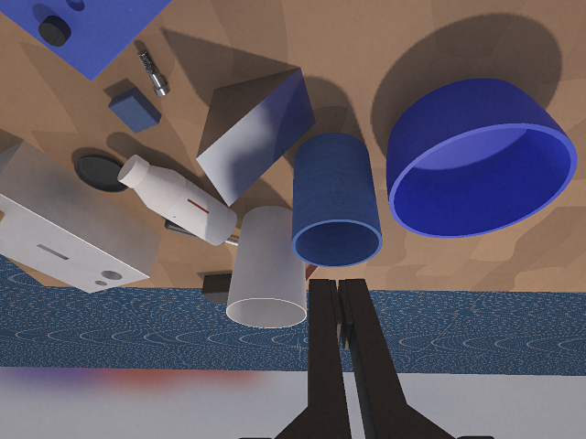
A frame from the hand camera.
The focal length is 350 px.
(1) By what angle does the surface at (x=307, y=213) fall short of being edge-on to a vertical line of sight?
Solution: About 0°
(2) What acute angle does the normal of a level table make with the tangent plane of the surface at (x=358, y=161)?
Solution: About 0°
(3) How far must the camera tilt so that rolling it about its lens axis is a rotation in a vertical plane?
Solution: About 36°
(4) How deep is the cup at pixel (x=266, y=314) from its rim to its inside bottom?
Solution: About 11 cm
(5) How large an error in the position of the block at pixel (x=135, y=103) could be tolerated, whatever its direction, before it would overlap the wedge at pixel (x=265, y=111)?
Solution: About 6 cm
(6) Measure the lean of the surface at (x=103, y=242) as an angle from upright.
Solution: About 0°
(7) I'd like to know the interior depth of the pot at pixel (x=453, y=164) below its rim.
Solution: About 6 cm
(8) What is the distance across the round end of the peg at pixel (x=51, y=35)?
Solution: About 1 cm
